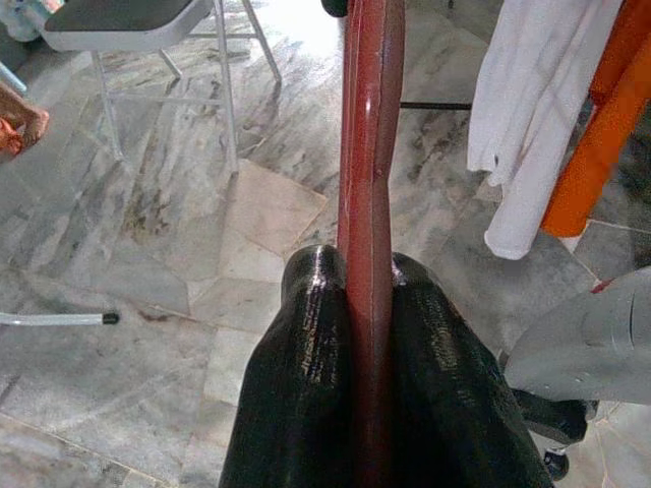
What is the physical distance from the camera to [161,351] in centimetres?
85.5

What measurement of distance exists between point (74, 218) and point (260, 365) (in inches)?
48.08

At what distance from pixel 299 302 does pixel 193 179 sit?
111.2 cm

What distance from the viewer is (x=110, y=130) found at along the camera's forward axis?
122.7 cm

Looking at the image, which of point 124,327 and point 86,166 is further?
point 86,166

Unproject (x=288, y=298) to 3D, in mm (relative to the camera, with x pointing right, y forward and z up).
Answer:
(-7, 70, -9)

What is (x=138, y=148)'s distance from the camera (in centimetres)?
120.3

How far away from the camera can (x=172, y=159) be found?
115.9 cm

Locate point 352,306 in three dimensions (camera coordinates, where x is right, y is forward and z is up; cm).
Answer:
(0.4, 6.9, -1.0)

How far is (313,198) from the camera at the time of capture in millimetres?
1011

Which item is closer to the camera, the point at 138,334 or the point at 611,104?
the point at 611,104

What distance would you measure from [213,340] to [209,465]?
0.23 meters

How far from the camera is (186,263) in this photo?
96.1 centimetres

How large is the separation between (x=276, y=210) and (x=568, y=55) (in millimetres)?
663

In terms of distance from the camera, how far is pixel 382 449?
0.06m

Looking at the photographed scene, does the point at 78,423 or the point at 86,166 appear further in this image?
the point at 86,166

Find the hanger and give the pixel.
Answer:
(370, 153)

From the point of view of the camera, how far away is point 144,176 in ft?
3.73
